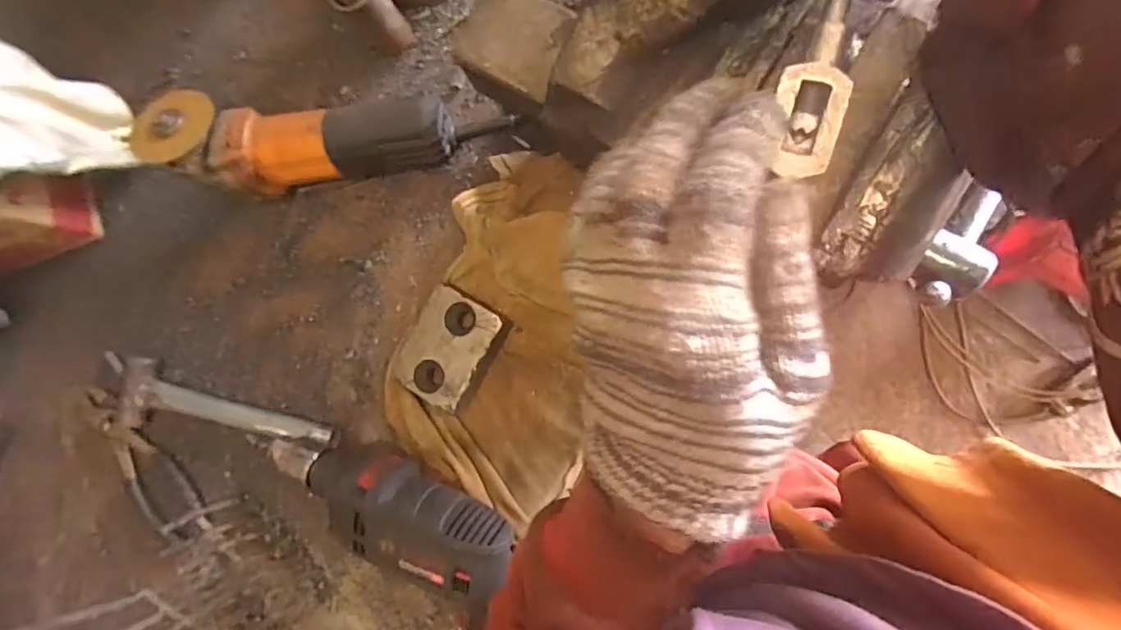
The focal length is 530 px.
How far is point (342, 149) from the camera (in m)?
0.469
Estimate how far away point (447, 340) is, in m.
0.482
